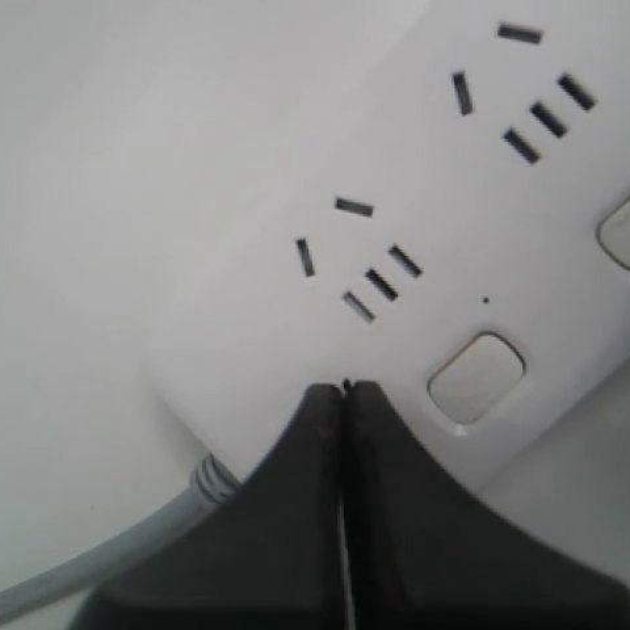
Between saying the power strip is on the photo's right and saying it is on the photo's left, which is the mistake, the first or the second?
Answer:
the second
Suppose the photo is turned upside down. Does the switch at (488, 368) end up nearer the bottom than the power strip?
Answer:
no
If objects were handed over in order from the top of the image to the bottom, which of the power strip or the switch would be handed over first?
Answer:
the power strip
